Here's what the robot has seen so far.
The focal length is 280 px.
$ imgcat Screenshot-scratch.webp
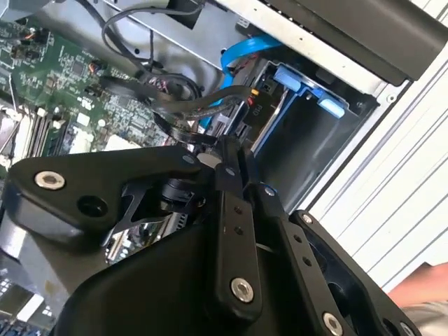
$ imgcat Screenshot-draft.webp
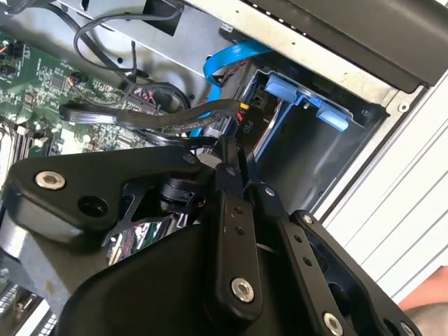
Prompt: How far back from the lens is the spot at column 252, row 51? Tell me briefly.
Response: 5.2 inches, roughly.

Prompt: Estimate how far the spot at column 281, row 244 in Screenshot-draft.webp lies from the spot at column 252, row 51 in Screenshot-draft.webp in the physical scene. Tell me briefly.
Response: About 3.5 inches, straight-line.

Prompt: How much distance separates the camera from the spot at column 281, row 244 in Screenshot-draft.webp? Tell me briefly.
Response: Estimated at 3.6 inches.

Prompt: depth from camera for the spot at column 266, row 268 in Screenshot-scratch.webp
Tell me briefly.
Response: Roughly 3.4 inches from the viewpoint.

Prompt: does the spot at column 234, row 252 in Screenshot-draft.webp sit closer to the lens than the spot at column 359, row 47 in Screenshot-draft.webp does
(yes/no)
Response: yes

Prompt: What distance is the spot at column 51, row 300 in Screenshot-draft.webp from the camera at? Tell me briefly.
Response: About 2.5 inches.

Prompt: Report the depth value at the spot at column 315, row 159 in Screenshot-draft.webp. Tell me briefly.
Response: Looks like 7.7 inches.

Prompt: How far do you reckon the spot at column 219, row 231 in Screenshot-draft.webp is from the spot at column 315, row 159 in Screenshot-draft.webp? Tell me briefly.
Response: Roughly 5.3 inches in a straight line.

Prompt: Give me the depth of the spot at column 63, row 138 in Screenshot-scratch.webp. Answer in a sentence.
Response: It's roughly 13.3 inches from the lens.

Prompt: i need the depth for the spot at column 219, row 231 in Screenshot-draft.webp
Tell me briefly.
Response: Approximately 3.2 inches.

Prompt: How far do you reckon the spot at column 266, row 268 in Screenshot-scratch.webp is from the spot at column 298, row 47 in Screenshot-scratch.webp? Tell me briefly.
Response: Somewhere around 4.6 inches.

